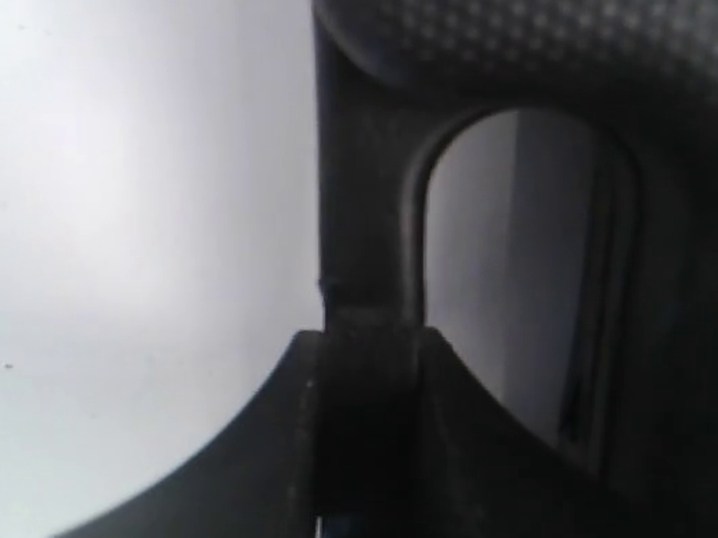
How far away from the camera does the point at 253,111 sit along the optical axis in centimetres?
12.7

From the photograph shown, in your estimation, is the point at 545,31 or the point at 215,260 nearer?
the point at 545,31

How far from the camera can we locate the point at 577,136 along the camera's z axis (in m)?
0.120

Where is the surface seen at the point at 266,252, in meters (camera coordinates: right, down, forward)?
(-0.019, -0.003, 0.137)

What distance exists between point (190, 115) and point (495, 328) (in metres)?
0.073

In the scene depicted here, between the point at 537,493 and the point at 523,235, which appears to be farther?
the point at 523,235

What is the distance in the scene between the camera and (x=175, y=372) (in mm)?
150

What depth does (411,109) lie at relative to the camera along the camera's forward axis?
8.8 centimetres

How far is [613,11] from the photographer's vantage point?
0.209 feet

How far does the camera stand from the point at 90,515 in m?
0.168

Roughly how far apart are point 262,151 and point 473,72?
0.223 ft

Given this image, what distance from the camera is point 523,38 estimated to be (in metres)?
0.066

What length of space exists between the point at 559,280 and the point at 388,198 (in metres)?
0.051

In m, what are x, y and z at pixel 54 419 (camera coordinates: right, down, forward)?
(-0.069, 0.034, 0.159)

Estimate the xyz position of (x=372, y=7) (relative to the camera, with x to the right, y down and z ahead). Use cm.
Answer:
(0.1, -2.6, 6.7)

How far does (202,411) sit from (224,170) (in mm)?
55

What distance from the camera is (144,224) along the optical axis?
0.138 m

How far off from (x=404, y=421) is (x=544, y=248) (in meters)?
0.047

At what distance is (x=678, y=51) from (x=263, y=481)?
0.193ft

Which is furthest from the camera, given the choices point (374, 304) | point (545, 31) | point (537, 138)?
point (537, 138)

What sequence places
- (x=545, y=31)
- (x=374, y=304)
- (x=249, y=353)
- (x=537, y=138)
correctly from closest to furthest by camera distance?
(x=545, y=31), (x=374, y=304), (x=537, y=138), (x=249, y=353)

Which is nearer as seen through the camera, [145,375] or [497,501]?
[497,501]

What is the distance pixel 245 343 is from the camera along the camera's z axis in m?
0.145
